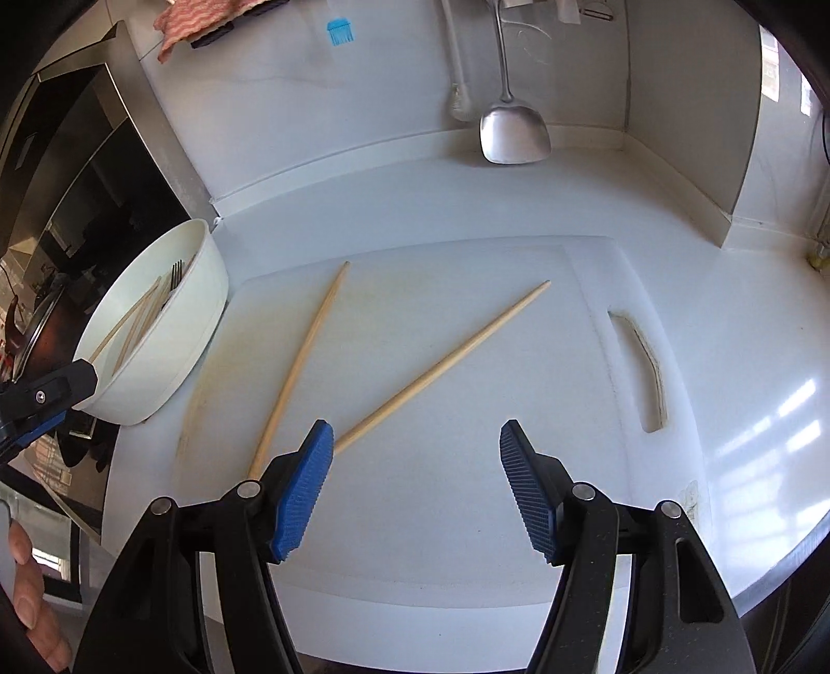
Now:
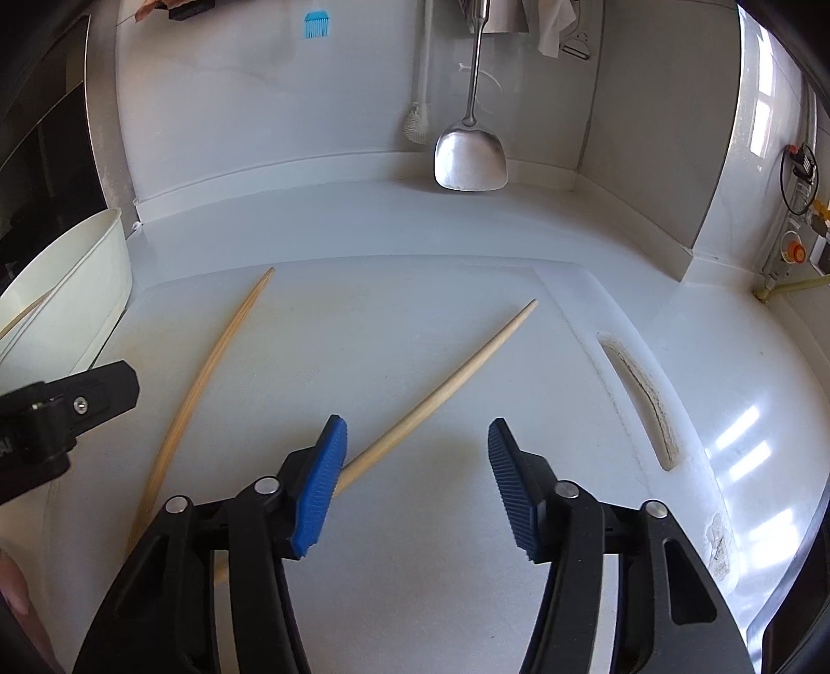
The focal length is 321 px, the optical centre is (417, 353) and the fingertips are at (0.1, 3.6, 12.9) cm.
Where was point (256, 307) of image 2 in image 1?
[337, 296]
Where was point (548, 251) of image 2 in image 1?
[584, 223]
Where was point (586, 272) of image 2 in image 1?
[615, 245]
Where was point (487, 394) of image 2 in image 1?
[491, 369]
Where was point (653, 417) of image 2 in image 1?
[654, 386]
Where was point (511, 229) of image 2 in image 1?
[552, 203]
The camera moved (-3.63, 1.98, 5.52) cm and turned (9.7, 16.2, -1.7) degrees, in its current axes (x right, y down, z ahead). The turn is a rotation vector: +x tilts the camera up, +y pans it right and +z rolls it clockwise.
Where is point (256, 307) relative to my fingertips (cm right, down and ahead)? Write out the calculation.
Same point in image 1: (337, 296)
Lens distortion: large, but it mostly cancels out here
Corrected for the turn = (337, 296) rotated by (-9.7, -16.2, 1.7) degrees = (234, 344)
Shift in y = 344 - 307 = 37 px
Pixels from centre = 344 - 353 = -9 px
Depth = (focal length × move down - pixels from centre × move ahead) / shift = (321 × 1.98 - (-9) × 5.52) / 37 = (635.58 - (-49.68)) / 37 = 685.26 / 37 = 18.5 cm
Right of the camera ≈ -10.3 cm
Down from the camera ≈ -3.0 cm
From the fingertips = (right, down, depth) - fingertips = (-10.3, -3.0, 18.5) - (0.1, 3.6, 12.9) = (-10.4, -6.6, 5.6) cm
Is that point where the fingertips would close? no
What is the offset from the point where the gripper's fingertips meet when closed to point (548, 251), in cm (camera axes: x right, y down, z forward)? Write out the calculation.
Same point in image 1: (584, 223)
Lens distortion: too large to triangulate
Estimated depth ≈ 27.2 cm
Right of the camera ≈ 12.4 cm
Down from the camera ≈ -9.6 cm
From the fingertips = (right, down, depth) - fingertips = (12.4, -9.6, 27.2) - (0.1, 3.6, 12.9) = (12.3, -13.2, 14.3) cm
Is that point where the fingertips would close? no
